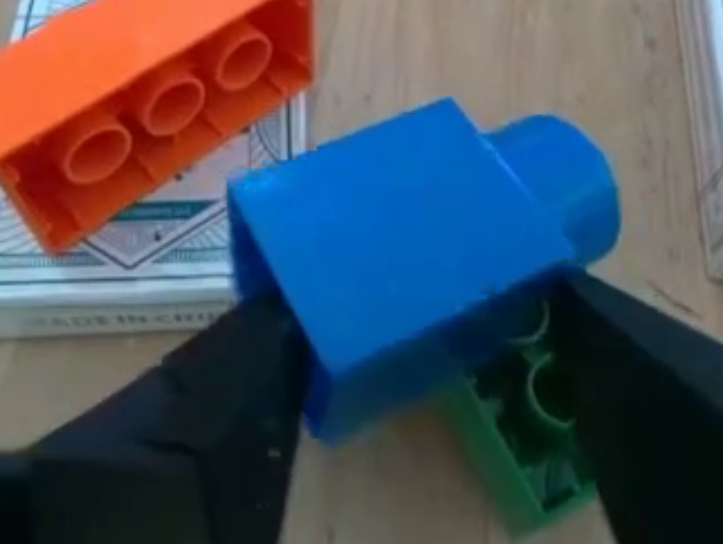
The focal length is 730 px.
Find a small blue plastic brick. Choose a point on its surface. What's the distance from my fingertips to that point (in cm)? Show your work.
Where the fingertips would meet: pixel (425, 294), depth ≈ 11.0 cm
Small blue plastic brick: pixel (405, 230), depth ≈ 9.5 cm
Ahead = object depth − fingertip depth = 9.5 − 11.0 = -1.5 cm
Right of the fingertips ≈ -0.4 cm
Down from the fingertips ≈ -1.1 cm
Total distance = √(ahead² + right² + down²) = √((-1.5)² + (-0.4)² + (-1.1)²) = 1.9 cm
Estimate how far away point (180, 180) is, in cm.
14.2
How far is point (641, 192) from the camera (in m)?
0.168
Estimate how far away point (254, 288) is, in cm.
10.6
